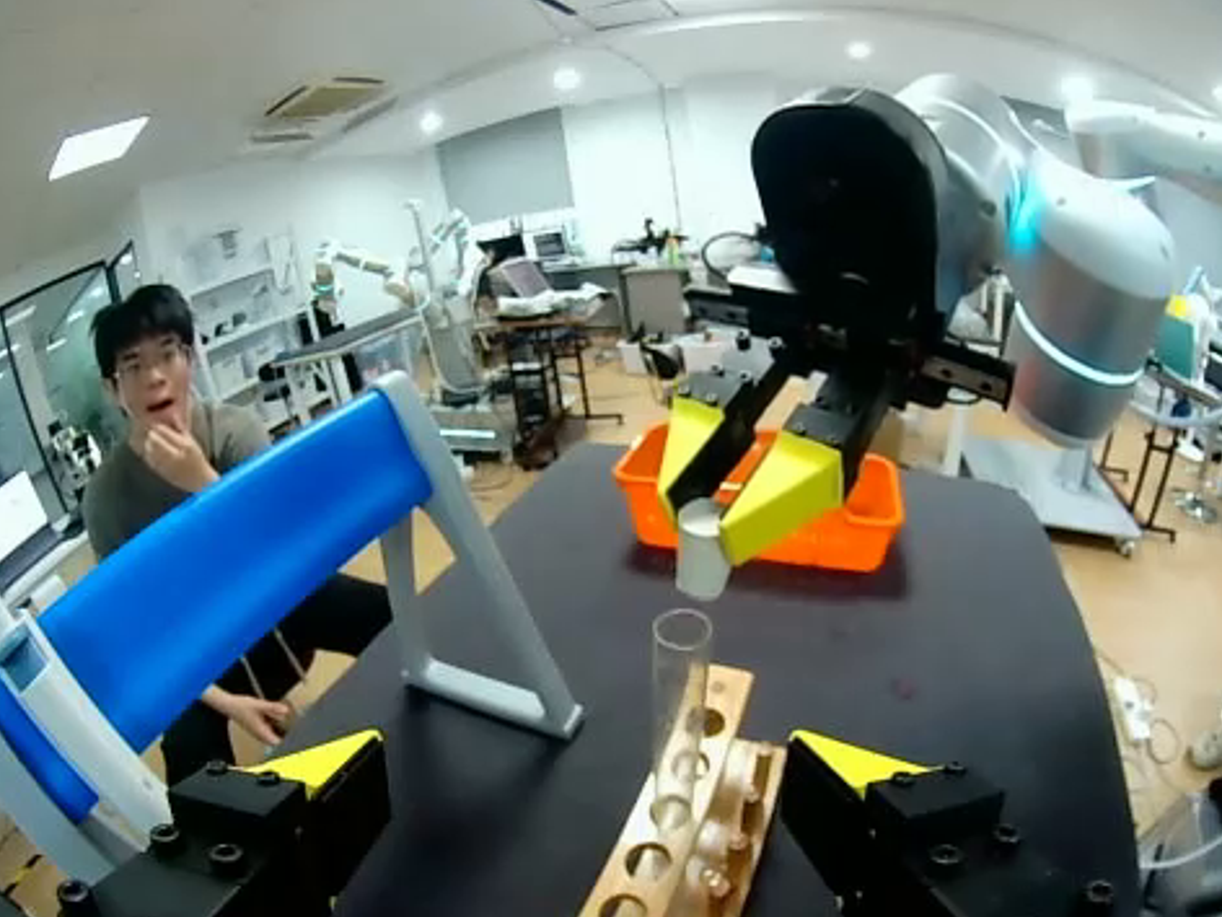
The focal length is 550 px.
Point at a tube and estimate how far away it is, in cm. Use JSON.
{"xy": [682, 672], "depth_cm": 18.1}
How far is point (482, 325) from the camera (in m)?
2.490
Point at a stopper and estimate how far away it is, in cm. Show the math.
Pixel: (702, 553)
Edges: (702, 498), (702, 599)
Size in the image = 599 - 498 = 101 px
Real size: about 3.4 cm
Depth = focal length * real size / size in the image = 550 * 3.4 / 101 = 18.5 cm
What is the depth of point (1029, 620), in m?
0.397
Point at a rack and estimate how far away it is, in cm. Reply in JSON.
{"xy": [658, 905], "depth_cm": 20.4}
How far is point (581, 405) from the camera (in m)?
3.262
